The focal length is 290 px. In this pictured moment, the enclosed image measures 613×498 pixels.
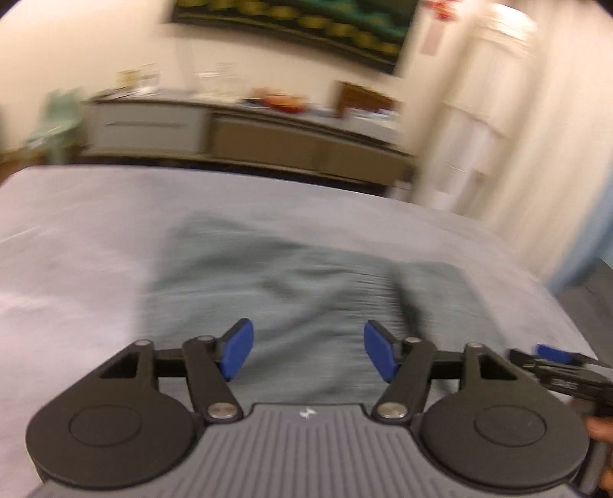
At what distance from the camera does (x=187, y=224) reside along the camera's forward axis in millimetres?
359

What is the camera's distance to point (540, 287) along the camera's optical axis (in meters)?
0.58

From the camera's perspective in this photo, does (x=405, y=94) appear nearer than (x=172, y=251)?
No

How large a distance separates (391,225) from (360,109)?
124.8 centimetres

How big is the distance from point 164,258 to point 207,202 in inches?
5.79

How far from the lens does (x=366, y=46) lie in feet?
4.32

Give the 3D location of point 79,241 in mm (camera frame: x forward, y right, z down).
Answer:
(269, -282, -26)

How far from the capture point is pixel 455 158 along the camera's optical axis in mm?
1636

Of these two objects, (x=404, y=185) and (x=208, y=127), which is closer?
(x=208, y=127)

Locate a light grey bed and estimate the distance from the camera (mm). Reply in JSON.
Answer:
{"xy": [77, 238], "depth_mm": 271}

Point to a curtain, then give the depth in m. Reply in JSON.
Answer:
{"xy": [490, 114], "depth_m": 1.362}

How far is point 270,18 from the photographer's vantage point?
1.11 meters

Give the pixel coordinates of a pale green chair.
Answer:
(57, 118)

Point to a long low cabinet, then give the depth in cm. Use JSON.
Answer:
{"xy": [245, 134], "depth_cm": 123.4}

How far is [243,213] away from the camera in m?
0.42

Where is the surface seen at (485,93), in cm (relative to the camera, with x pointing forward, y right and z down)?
(132.1, 112.1, -107.5)

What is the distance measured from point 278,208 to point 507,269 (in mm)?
560

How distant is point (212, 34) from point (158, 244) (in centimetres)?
154.9

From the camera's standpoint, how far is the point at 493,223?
1.69 m

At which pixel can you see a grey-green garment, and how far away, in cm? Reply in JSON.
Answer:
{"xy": [306, 290], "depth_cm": 32.6}

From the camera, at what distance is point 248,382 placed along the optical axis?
217 mm

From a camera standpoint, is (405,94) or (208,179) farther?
(405,94)
